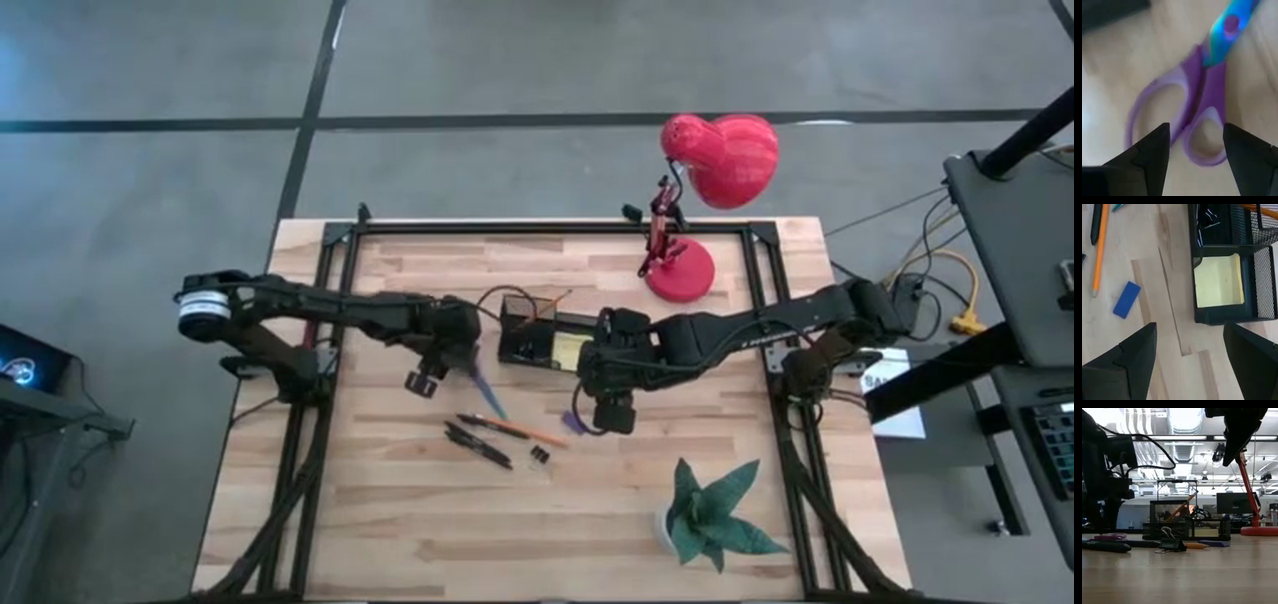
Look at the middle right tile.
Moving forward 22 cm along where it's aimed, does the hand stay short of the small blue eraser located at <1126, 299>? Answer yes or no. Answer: no
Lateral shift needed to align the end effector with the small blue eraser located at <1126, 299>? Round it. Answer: left by 3 in
